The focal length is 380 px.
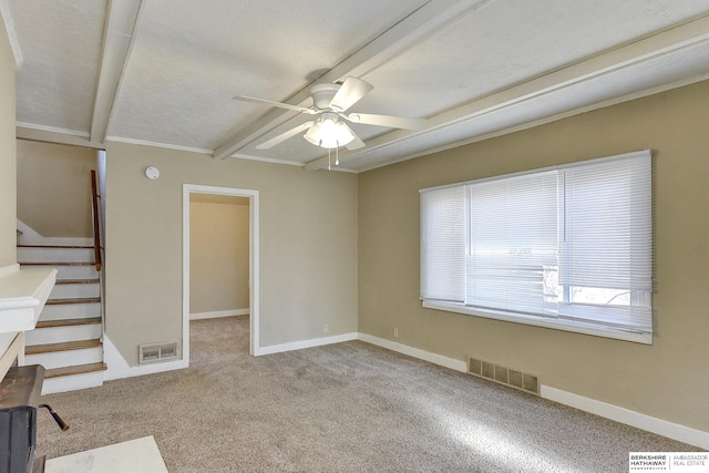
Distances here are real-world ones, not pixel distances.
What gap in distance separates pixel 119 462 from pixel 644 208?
11.7 ft

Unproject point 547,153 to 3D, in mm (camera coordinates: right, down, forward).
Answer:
(1726, -742, 3436)

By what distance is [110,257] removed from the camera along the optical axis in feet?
13.1

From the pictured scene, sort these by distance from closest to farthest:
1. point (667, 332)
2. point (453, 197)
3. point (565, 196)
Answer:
point (667, 332) → point (565, 196) → point (453, 197)

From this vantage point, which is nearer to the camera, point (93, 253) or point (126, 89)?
point (126, 89)

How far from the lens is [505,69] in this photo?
2543mm

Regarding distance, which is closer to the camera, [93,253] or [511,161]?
[511,161]

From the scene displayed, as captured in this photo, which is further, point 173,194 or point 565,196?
point 173,194

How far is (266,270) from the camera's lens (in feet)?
16.2

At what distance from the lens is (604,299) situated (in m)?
3.04

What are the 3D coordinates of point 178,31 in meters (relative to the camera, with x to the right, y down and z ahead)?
(-0.94, -1.10, 2.07)

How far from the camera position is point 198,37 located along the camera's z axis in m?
2.12

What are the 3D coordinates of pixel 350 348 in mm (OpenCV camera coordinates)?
(-52, 1495, 5141)

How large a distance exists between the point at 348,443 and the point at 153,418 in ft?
5.26

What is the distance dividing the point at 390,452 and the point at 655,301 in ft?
7.13

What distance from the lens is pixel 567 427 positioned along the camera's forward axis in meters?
2.88

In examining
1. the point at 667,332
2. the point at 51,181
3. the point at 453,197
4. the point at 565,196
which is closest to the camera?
the point at 667,332

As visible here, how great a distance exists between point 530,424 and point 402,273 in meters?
2.37

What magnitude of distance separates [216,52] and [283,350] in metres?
3.74

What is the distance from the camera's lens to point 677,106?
270 cm

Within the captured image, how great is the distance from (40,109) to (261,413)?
3.11m

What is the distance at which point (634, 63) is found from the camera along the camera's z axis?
231 cm

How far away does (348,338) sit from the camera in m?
5.59
